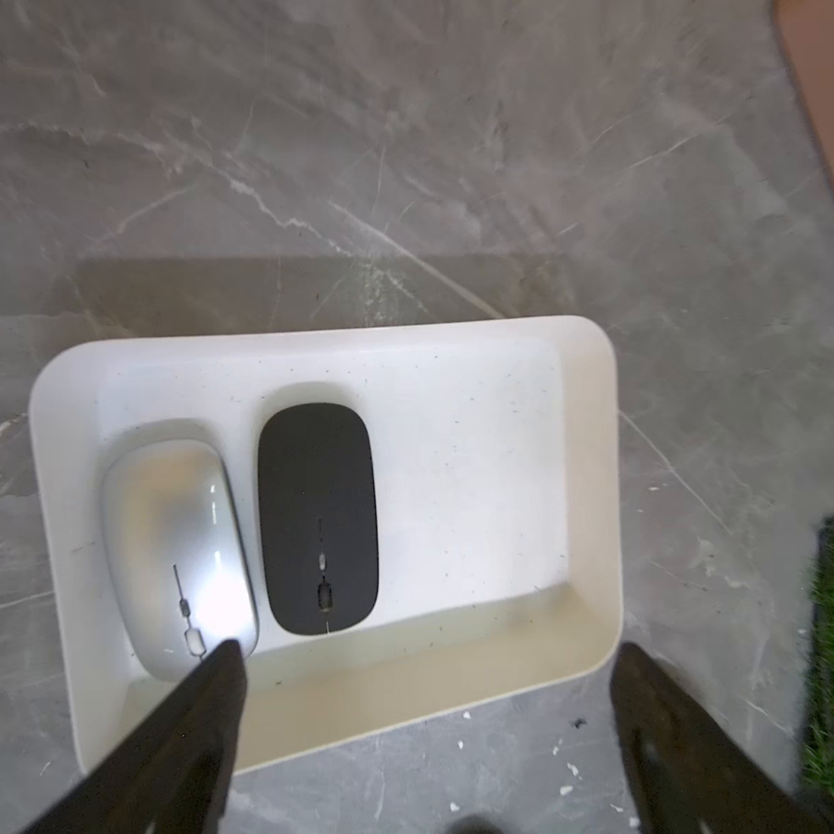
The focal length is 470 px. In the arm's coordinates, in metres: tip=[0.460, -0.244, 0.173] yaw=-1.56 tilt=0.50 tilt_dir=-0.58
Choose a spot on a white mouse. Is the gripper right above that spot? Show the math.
White mouse: at (169, 519)
Where the gripper would land: (338, 497)
Gap right in the image ≈ -0.074 m
Gap up in the image ≈ -0.003 m
Image right, in the arm's axes = (cos(yaw), sin(yaw)) = (cos(-1.56), sin(-1.56)) = (0.011, -1.000)
Image up, in the arm's axes = (-sin(yaw), cos(yaw)) = (1.000, 0.011)
Move = gap right · image right + gap up · image up = -0.074 · (0.011, -1.000) + (-0.003) · (1.000, 0.011) = (-0.004, 0.074) m
New position = tip + move = (0.460, -0.244) + (-0.004, 0.074) = (0.456, -0.170) m
Length of the move = √((-0.004)² + 0.074²) = 0.074 m
Lined up (within 0.02 m)? 0.074 ≥ 0.02, so no
